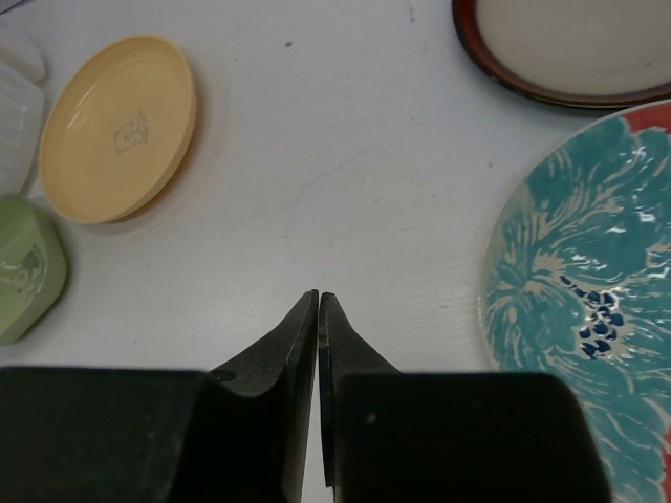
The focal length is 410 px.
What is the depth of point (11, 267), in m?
0.441
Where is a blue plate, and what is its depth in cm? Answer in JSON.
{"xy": [574, 303], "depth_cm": 23.2}
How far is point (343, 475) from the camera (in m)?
0.031
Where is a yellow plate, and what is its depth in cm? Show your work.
Pixel: (120, 125)
Opposite edges: (63, 215), (175, 46)
Span in pixels = √((175 − 63)² + (215 − 46)²) = 203 px
True span ≈ 19.6 cm
Depth = focal length × true span ÷ span in pixels = 410 × 19.6 ÷ 203 = 39.6 cm
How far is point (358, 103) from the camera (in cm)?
32.7
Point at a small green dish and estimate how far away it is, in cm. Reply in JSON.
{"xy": [34, 267], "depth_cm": 43.0}
